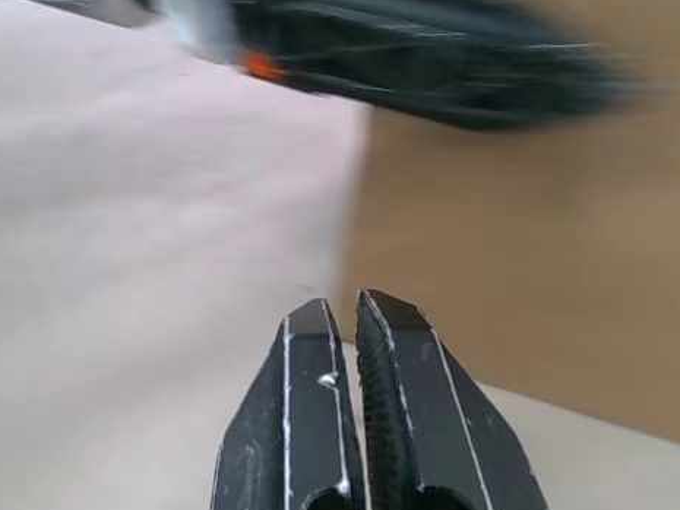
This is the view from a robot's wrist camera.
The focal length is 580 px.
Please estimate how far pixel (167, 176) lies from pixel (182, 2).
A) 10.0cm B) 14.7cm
A
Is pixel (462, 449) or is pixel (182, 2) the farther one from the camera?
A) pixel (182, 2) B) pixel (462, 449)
A
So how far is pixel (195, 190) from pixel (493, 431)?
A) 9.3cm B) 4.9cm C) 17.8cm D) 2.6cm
C
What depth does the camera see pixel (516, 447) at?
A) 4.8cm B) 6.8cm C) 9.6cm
B
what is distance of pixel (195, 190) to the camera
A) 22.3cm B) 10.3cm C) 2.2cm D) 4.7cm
A
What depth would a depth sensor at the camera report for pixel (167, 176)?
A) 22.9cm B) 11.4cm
A
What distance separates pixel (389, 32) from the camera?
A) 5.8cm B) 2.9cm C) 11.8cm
C
